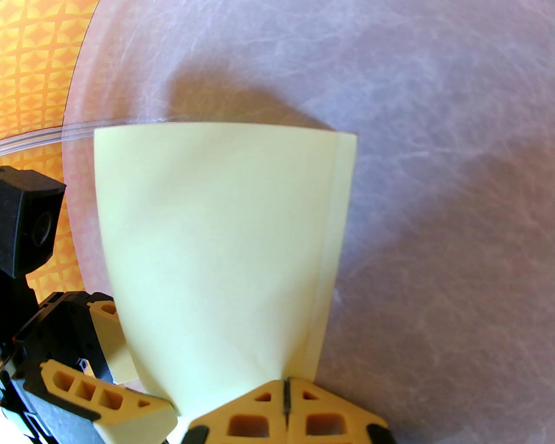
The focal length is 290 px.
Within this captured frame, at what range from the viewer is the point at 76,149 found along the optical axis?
0.317 metres

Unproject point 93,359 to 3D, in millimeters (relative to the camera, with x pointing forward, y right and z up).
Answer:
(145, -121, -79)

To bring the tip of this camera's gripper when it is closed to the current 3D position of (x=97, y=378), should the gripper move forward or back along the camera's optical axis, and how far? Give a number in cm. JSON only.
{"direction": "forward", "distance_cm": 5.8}

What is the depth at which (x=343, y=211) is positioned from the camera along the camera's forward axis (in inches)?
2.43

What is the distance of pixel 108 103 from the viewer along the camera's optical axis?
16.8 centimetres

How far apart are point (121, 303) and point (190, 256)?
0.139 feet

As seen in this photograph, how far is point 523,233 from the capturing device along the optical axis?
3.5 cm

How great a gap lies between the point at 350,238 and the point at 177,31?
0.107m

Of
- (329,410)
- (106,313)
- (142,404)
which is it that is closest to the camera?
(329,410)

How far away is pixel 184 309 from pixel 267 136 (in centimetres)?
5.9

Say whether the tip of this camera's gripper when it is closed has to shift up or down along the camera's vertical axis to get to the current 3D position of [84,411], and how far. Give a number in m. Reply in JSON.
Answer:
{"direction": "down", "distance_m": 0.018}

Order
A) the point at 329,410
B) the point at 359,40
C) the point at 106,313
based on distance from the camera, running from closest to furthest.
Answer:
the point at 359,40
the point at 329,410
the point at 106,313

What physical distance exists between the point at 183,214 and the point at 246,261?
0.022m

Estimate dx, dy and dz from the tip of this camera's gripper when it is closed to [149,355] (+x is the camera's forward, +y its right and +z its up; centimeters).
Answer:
(0.9, -5.4, 0.2)

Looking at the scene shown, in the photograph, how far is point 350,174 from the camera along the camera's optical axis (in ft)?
0.191

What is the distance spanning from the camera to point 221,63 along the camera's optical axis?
76 mm

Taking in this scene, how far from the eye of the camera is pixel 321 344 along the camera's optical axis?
0.073 meters

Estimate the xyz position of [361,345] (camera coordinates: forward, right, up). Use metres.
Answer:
(0.064, 0.019, -0.026)

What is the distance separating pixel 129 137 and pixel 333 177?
0.061 meters

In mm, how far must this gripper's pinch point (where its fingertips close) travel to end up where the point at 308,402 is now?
19

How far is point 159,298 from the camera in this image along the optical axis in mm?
89

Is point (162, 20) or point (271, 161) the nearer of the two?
point (271, 161)

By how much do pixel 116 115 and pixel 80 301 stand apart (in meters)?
0.121

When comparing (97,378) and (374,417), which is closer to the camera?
(374,417)

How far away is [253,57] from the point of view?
0.067m

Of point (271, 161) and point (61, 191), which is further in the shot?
point (61, 191)

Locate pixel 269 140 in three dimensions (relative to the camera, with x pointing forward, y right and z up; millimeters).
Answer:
(65, -3, 22)
